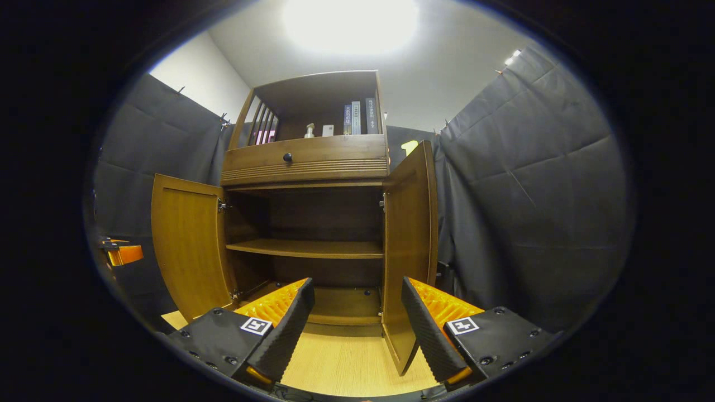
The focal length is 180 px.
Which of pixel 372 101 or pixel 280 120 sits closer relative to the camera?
pixel 372 101

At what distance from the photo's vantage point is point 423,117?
1405 millimetres

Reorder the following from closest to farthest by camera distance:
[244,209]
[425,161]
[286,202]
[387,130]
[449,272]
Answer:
[425,161] → [244,209] → [286,202] → [449,272] → [387,130]

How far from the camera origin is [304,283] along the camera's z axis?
0.429 ft

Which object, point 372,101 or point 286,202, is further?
point 286,202

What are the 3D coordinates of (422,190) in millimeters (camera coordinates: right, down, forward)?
(79, -20, 214)

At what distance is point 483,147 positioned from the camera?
0.77 metres

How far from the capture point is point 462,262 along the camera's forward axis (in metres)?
0.94

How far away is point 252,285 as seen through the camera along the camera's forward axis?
23.22 inches

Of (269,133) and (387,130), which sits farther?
(387,130)

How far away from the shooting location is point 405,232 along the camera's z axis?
11.59 inches

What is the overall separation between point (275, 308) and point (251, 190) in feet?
1.73

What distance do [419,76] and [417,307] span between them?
209.3cm

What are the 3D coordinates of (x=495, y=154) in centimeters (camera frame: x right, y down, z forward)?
(67.8, -28.3, 67.3)

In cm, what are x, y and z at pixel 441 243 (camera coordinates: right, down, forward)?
(60.7, 32.6, 120.8)

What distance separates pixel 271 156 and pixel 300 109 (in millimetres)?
493

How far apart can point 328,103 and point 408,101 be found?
106.3 cm

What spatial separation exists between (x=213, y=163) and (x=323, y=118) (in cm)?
78.5

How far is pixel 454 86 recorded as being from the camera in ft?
4.21

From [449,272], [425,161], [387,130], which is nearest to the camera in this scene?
[425,161]

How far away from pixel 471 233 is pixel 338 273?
31.84 inches

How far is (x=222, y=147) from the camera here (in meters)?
0.87

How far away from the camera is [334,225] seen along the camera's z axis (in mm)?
764
